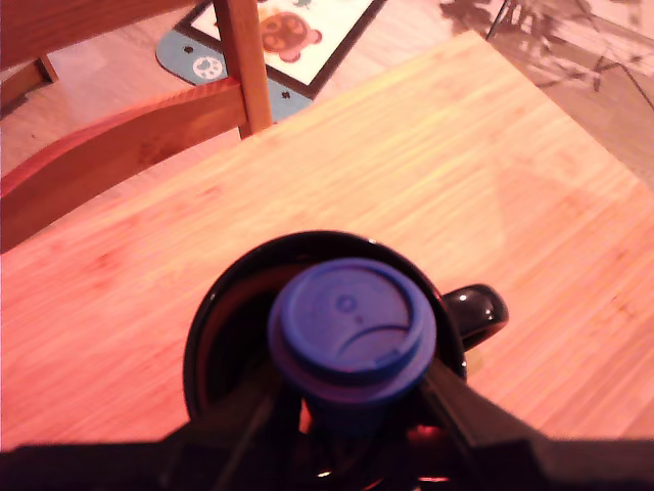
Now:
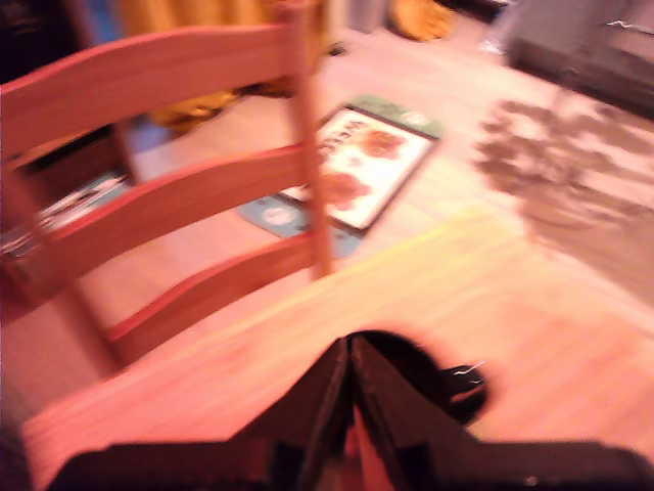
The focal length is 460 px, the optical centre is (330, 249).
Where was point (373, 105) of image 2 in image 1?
out of view
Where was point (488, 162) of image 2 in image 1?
[455, 3]
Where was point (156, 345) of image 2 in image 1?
[29, 235]
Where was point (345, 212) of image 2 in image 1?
[292, 64]
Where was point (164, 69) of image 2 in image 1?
out of view
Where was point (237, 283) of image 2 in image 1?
[135, 150]
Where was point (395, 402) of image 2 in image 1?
on the gripper
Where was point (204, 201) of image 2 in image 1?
[57, 17]
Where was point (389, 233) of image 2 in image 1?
[343, 91]
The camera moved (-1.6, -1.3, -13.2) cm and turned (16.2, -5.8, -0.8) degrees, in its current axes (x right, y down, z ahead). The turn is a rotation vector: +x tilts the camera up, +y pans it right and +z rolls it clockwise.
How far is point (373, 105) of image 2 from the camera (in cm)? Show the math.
In image 1: out of view, so can't triangulate
Depth by eye ~ 194.7 cm
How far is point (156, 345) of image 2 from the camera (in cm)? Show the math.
In image 1: (29, 235)
Lens distortion: small
Without the rotation = (29, 235) rotated by (-16.2, 5.8, 0.8) degrees = (83, 361)
Disparity in x = 83 - 156 = -73 px
Pixels from centre = 83 - 330 = -247 px
Depth = (focal length * move right - pixels from centre * move ahead) / disparity = (460 * (-1.6) - (-247) * (-13.2)) / (-73) = (-736 - 3260.4) / (-73) = -3996.4 / (-73) = 54.7 cm
